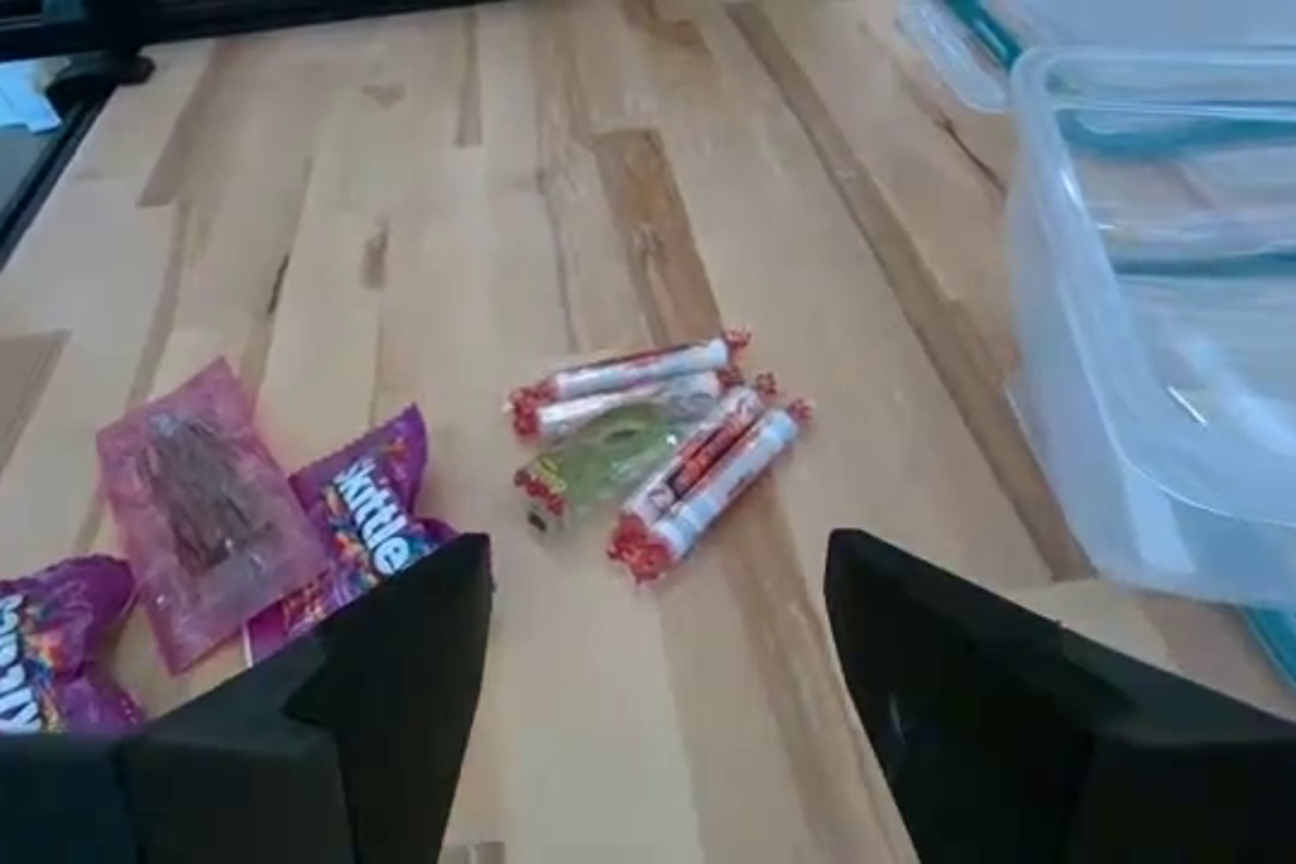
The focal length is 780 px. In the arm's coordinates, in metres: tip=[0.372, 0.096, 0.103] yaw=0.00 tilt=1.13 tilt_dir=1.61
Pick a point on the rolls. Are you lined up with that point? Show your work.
Rolls: pixel (702, 459)
Where the gripper would land if it went straight down: (673, 817)
Error right in the image ≈ 0.016 m
Error up in the image ≈ 0.102 m
Image right, in the arm's axes = (cos(yaw), sin(yaw)) = (cos(0.00), sin(0.00)) = (1.000, 0.000)
Image up, in the arm's axes = (-sin(yaw), cos(yaw)) = (0.000, 1.000)
Move = error right · image right + error up · image up = 0.016 · (1.000, 0.000) + 0.102 · (0.000, 1.000) = (0.016, 0.102) m
Goal = tip + move = (0.372, 0.096) + (0.016, 0.102) = (0.388, 0.198) m
Length of the move = √(0.016² + 0.102²) = 0.103 m
Lined up (within 0.02 m)? 0.103 ≥ 0.02, so no
